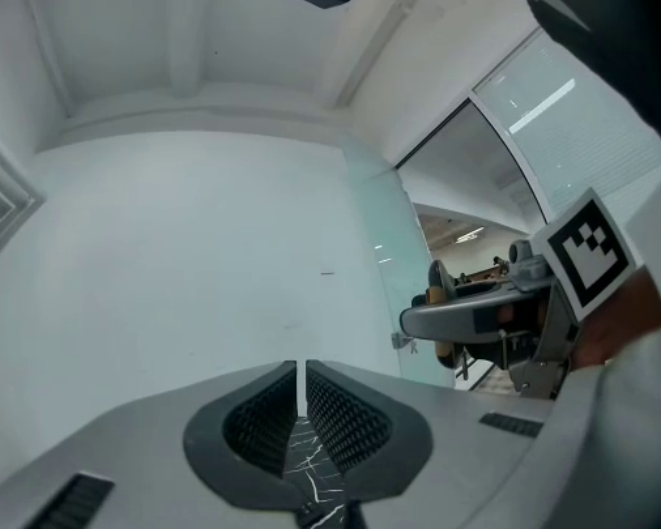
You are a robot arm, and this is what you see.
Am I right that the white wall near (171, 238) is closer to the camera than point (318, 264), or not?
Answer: Yep.
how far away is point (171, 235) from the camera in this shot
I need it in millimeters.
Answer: About 794 millimeters.
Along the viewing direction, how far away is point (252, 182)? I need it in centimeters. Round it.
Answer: About 107 centimeters from the camera.
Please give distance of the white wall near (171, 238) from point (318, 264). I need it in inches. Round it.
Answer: Roughly 32 inches in a straight line.
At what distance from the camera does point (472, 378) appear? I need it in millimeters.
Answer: Its depth is about 1981 millimeters.
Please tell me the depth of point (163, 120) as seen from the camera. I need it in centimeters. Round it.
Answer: Depth: 98 centimeters.
